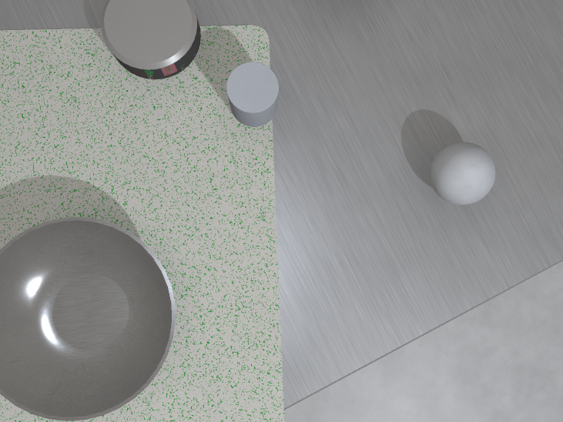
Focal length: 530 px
In this image, the depth of the can near 151,29 is roughly 18.7in.
The photo places the ball near 462,173 at a depth of 17.8in.
Measured from the camera, the bowl near 75,319 is 19.0in away.
